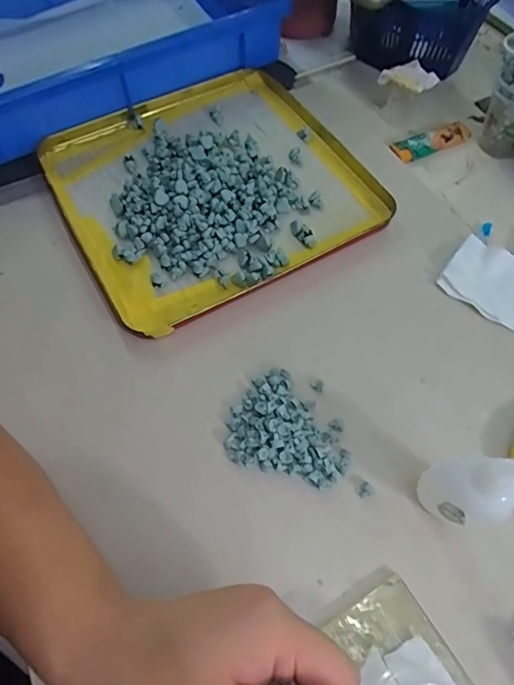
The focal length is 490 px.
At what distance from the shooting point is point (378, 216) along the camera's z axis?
0.40 m

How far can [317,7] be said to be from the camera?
0.54m

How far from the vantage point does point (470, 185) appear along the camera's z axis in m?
0.44

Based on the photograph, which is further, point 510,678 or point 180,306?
point 180,306

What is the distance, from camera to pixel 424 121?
486 millimetres

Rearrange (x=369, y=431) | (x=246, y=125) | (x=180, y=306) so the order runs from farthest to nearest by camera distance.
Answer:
(x=246, y=125) → (x=180, y=306) → (x=369, y=431)

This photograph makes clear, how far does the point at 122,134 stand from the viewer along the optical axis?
47.2cm

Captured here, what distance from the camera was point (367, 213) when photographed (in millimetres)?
398

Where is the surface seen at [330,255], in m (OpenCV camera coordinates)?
(0.058, -0.068, 0.384)

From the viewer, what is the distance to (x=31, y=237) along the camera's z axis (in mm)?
425

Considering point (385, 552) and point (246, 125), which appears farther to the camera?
point (246, 125)

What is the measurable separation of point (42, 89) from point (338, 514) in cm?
42.2

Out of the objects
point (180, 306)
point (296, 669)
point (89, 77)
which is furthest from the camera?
point (89, 77)

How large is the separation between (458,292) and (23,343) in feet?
1.07

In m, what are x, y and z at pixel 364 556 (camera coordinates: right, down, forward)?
(0.062, 0.122, 0.280)

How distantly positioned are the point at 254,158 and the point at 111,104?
0.506 feet

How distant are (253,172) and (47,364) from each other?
0.23 metres

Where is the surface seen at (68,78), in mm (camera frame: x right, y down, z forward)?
(-162, -226, 419)

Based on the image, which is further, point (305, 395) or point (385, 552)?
point (305, 395)

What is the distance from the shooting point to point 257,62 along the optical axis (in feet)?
1.67

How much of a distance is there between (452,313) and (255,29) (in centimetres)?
34.0

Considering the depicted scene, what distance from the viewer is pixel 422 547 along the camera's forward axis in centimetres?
28.2

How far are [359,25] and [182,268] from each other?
35.4 centimetres
